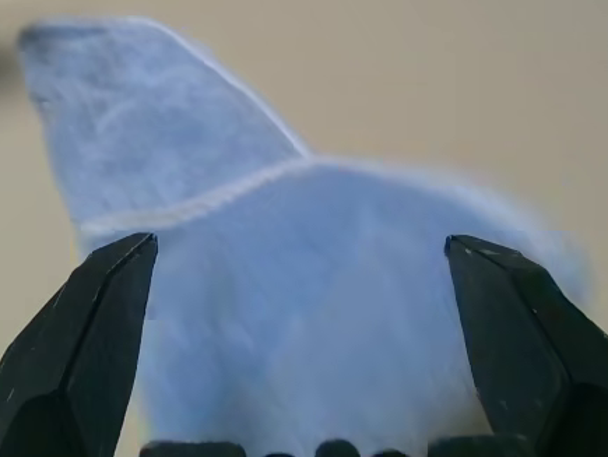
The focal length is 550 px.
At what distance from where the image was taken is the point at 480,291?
113 millimetres

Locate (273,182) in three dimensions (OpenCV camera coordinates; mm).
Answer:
(-14, -21, 250)

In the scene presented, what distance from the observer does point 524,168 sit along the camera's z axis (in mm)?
274

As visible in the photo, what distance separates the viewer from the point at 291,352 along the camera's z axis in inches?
7.63

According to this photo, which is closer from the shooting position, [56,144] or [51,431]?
[51,431]

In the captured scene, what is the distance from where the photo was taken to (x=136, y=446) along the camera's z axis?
0.588 ft

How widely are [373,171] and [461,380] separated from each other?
0.111 metres

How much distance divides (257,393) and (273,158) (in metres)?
0.119

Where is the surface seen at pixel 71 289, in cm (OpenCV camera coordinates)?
(-4.1, 1.1, 9.3)

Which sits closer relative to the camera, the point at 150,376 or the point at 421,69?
the point at 150,376

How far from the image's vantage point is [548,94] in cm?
31.7

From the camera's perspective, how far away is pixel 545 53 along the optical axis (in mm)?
346

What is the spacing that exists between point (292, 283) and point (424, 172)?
96 mm

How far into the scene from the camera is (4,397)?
72 millimetres

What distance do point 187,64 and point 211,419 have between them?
221mm

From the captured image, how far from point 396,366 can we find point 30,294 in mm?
147

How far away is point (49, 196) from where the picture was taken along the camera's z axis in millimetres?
256

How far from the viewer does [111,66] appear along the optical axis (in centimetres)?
32.1

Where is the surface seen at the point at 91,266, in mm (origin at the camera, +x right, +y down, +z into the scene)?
(-40, 7, 100)

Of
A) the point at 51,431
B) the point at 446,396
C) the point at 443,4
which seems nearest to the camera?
the point at 51,431

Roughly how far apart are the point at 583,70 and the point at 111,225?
0.281 metres

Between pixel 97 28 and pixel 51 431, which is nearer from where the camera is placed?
pixel 51 431

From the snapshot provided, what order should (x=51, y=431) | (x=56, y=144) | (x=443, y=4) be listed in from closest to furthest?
(x=51, y=431), (x=56, y=144), (x=443, y=4)
